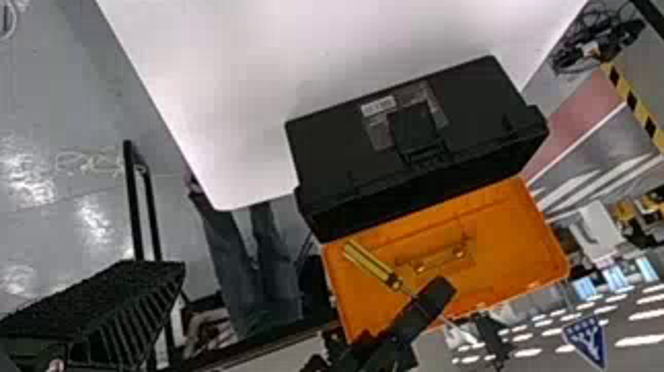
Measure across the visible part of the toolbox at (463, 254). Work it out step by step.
Real size ~ 35.9 cm
Opposite edges: (337, 299), (547, 225)
Apparent size = sqrt((547 - 337)**2 + (299 - 225)**2) = 223 px
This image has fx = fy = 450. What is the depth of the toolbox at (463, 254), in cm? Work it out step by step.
Distance from the camera = focal length * real size / apparent size = 450 * 35.9 / 223 = 72.4 cm
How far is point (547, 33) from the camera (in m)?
0.678
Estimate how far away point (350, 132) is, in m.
0.619
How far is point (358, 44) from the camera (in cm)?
54.7
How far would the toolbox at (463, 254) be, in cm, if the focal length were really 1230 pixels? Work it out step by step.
Distance from the camera = focal length * real size / apparent size = 1230 * 35.9 / 223 = 198.0 cm
